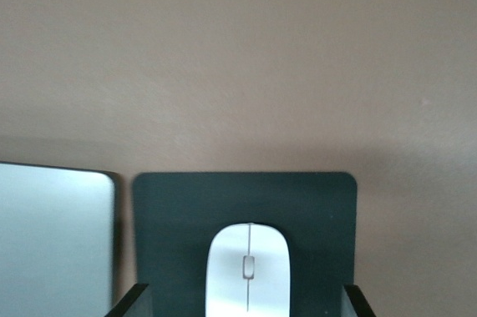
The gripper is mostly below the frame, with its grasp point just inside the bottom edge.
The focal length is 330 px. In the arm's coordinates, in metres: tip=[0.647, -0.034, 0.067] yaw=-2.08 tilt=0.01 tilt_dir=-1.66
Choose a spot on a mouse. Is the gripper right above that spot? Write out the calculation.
Mouse: at (248, 264)
Spot straight below the gripper: (251, 262)
Error right in the image ≈ -0.002 m
Error up in the image ≈ -0.001 m
Image right, in the arm's axes = (cos(yaw), sin(yaw)) = (cos(-2.08), sin(-2.08)) = (-0.487, -0.873)
Image up, in the arm's axes = (-sin(yaw), cos(yaw)) = (0.873, -0.487)
Move = error right * image right + error up * image up = -0.002 * (-0.487, -0.873) + (-0.001) * (0.873, -0.487) = (0.000, 0.002) m
Goal = tip + move = (0.647, -0.034) + (0.000, 0.002) = (0.647, -0.032) m
Length of the move = sqrt(0.000^2 + 0.002^2) = 0.002 m
Lined up (within 0.02 m)? 0.002 < 0.02, so yes
